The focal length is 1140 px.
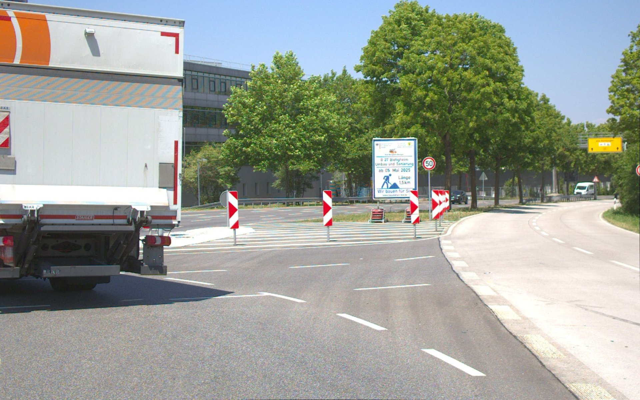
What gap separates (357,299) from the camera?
50.4 feet

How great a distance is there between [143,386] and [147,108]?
18.2ft

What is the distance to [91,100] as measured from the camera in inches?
522

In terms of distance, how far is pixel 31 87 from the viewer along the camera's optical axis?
1289cm

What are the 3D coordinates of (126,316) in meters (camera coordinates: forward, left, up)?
(13.13, 2.20, -1.38)

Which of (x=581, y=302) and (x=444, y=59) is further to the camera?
(x=444, y=59)

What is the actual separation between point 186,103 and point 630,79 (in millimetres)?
56333

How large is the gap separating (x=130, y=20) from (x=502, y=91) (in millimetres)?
57352

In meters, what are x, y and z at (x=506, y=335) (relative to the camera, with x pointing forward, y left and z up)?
(11.62, -1.92, -1.41)

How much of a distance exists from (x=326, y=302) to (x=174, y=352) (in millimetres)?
5087

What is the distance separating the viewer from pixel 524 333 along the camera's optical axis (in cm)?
1195

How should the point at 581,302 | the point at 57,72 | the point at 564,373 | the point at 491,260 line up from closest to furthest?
the point at 564,373, the point at 57,72, the point at 581,302, the point at 491,260

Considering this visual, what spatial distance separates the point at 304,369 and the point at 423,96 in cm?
6143

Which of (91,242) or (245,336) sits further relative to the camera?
(91,242)

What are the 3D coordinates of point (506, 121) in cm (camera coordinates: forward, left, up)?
(7577, -1249, 491)

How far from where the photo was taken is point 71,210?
13.2m

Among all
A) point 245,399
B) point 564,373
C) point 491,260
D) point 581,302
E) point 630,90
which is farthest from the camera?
point 630,90

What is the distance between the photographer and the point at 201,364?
9.66 m

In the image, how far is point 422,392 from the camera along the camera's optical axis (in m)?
8.40

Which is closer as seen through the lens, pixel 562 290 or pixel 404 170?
pixel 562 290

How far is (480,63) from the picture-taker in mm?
69881

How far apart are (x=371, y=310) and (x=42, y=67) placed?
191 inches

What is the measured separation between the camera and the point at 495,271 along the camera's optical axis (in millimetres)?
20909
